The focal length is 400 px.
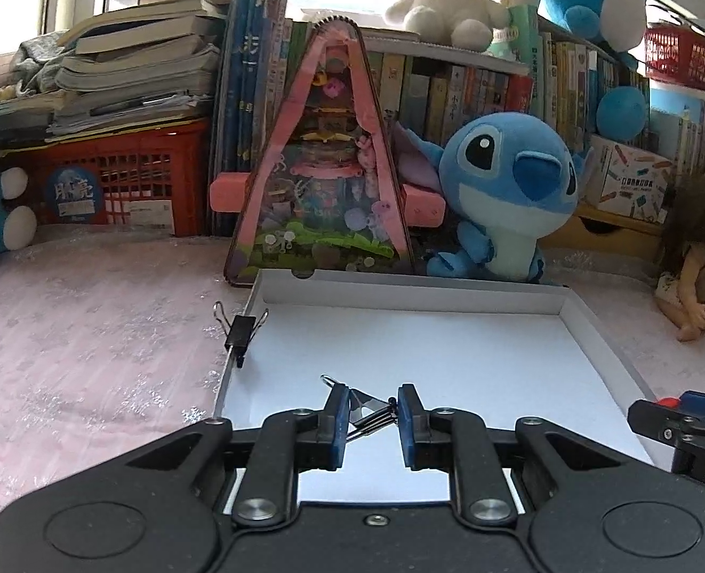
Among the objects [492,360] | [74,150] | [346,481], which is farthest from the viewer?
[74,150]

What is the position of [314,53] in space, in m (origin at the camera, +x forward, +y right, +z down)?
(0.270, -0.031, -0.180)

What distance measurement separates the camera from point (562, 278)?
434mm

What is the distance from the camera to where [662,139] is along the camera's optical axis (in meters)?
0.426

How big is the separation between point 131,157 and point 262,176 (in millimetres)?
202

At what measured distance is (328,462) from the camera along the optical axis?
0.096 metres

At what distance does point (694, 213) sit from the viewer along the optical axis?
14.05 inches

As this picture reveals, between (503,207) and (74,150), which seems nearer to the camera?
(503,207)

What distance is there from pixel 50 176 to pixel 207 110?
23.9 centimetres

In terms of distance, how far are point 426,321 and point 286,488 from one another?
288 mm

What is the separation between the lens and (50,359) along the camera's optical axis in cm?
24.8

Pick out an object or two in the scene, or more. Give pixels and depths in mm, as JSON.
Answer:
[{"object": "white box lid", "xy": [422, 290], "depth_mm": 351}]

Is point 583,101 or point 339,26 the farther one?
point 583,101

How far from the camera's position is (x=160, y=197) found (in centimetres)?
41.9

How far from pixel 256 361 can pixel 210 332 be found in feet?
0.176

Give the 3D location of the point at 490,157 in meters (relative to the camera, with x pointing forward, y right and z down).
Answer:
(0.325, 0.121, -0.115)

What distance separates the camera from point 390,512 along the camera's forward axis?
0.194ft

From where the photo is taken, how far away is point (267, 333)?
1.014 ft
